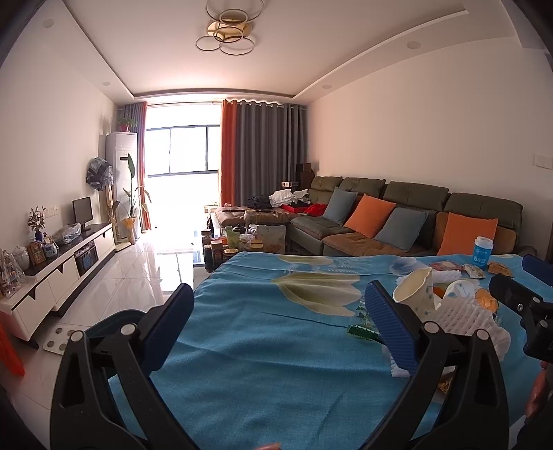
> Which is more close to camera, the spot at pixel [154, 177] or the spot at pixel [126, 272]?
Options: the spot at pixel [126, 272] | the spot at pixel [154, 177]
the spot at pixel [126, 272]
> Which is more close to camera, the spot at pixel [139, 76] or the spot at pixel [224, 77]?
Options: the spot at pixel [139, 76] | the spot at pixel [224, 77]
the spot at pixel [139, 76]
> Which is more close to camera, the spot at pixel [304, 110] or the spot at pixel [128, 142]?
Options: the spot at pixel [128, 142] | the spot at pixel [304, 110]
the spot at pixel [128, 142]
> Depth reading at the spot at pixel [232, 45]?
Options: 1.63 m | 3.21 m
1.63 m
